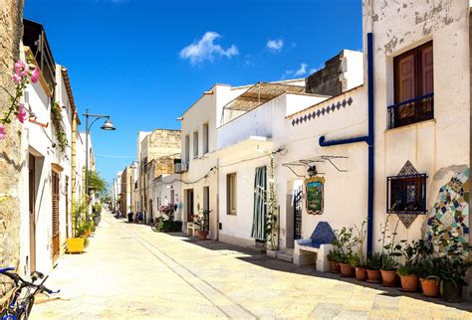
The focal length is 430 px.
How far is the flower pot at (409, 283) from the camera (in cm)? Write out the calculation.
Edge pixels: (400, 282), (419, 282)
Real span ≈ 30.4 cm
Span in the image = 419 - 400 = 19 px
Distance = focal length * real span / span in the image = 430 * 30.4 / 19 = 688.0 cm
